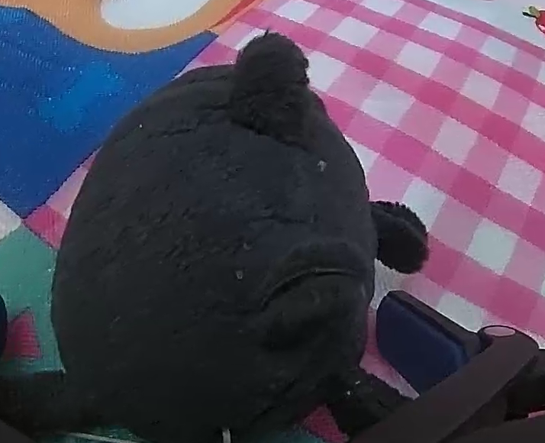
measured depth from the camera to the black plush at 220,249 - 9.3 cm
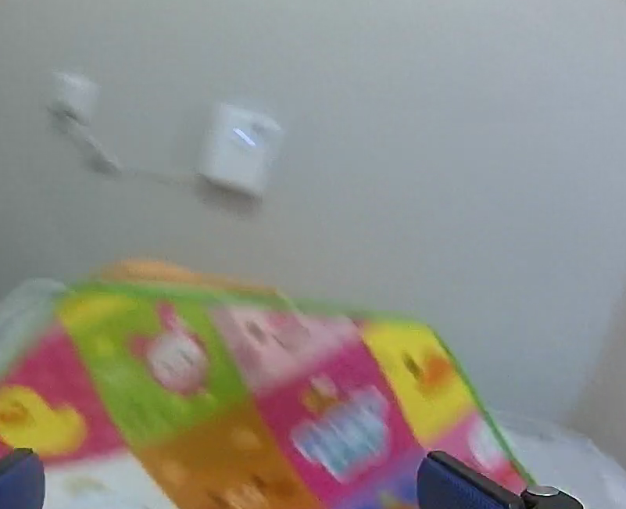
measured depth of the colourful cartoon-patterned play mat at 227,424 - 78.5 cm
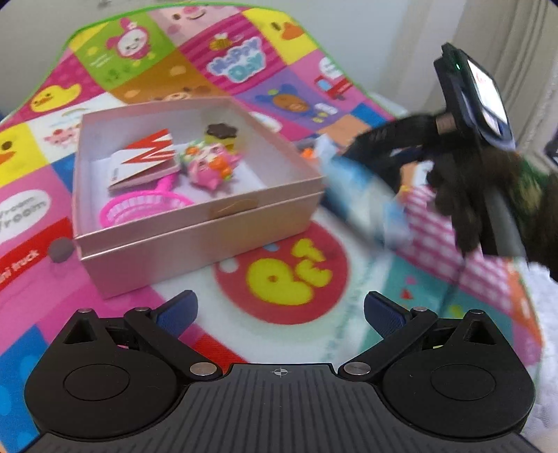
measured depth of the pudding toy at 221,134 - 27.5 cm
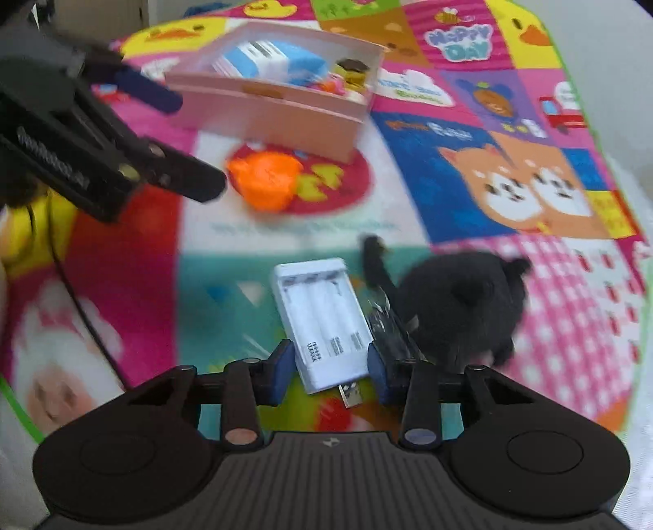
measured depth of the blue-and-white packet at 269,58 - 23.3 cm
